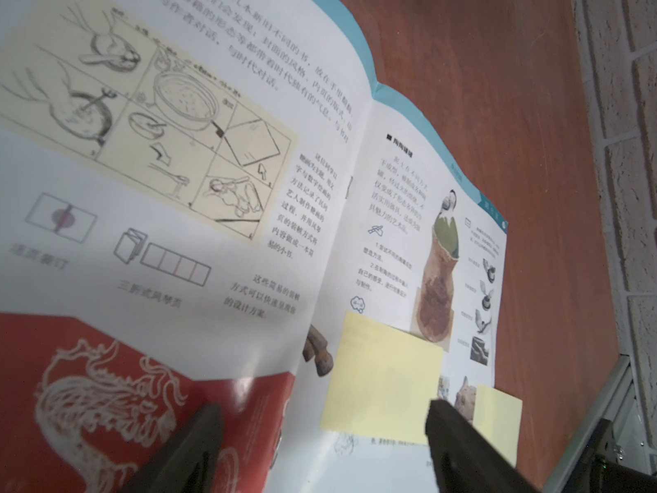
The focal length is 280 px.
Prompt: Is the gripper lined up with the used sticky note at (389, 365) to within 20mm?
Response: no

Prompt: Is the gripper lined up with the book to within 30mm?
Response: no

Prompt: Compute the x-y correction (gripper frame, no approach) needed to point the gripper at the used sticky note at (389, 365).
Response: 33mm to the right, 34mm down

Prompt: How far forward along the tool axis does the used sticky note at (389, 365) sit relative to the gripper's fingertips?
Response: approximately 46mm

